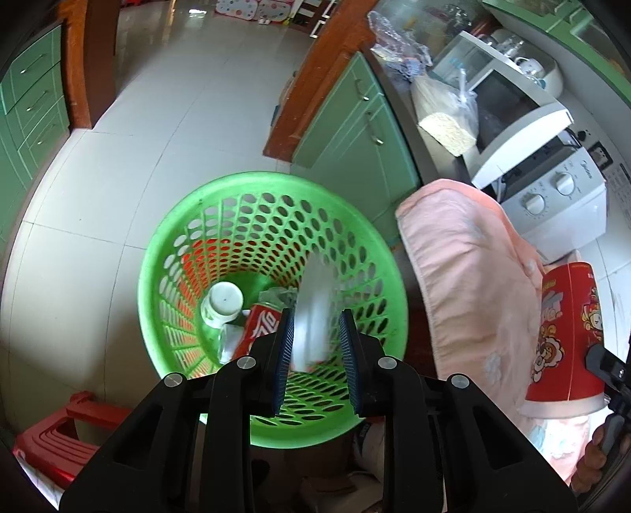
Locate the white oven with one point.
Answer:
(552, 197)

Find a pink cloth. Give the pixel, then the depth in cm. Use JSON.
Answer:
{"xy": [473, 276], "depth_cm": 24.5}

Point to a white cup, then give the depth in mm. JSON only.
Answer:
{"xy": [223, 302], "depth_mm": 327}

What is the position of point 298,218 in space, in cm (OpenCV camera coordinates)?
(-2.4, -4.6, 30.2)

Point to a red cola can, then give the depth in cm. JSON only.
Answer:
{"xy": [260, 324], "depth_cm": 30.2}

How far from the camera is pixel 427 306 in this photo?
0.270 meters

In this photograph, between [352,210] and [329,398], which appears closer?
[329,398]

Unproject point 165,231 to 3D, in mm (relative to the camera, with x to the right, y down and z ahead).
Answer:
(-127, -19, 174)

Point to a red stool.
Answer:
[59,434]

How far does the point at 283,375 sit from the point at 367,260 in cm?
22.6

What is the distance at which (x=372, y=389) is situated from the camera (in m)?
0.070

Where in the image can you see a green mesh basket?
(178, 253)

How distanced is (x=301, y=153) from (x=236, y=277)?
2.577 feet

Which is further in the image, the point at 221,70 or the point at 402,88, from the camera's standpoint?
the point at 221,70

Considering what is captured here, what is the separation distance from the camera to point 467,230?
0.274 metres

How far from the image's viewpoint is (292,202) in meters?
0.285

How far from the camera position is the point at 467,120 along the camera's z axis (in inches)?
13.58

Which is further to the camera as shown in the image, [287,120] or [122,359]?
[287,120]

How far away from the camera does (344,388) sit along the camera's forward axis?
0.237 metres

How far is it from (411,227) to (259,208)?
19.9cm

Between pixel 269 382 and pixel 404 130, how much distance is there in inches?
18.19

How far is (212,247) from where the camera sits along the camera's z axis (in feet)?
0.950

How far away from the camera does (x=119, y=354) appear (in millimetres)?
571
